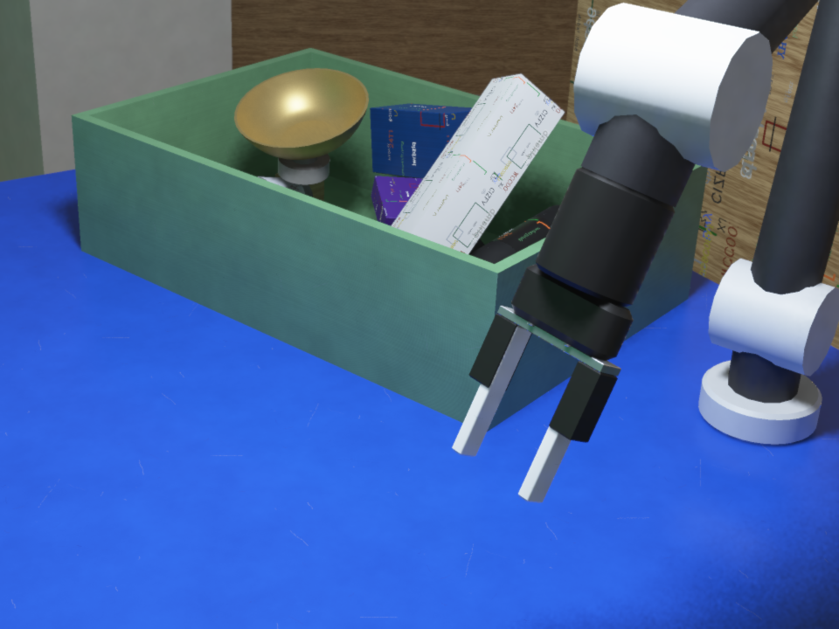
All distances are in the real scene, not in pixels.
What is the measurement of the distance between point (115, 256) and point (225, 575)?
1.970 ft

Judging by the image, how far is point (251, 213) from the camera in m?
1.421

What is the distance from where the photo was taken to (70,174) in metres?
1.853

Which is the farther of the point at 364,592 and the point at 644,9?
the point at 364,592

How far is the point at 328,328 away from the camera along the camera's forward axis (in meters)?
1.404

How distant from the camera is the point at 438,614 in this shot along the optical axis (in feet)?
3.514

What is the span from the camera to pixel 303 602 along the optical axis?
1.077 metres

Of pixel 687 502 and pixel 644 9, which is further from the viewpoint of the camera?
pixel 687 502

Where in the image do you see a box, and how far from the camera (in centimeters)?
[481, 164], 142.6 centimeters

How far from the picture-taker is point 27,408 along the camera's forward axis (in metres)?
1.315

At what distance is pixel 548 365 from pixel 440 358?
0.399ft

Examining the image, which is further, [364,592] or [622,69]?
[364,592]

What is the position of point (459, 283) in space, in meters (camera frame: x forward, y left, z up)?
(1.269, -0.037, 0.029)

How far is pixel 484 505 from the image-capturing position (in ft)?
3.956

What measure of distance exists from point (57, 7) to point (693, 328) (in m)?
1.849

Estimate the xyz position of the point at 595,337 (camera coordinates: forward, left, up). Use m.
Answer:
(0.872, -0.112, -0.015)

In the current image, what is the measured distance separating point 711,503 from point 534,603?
0.226m

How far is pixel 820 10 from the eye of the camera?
122.7 cm
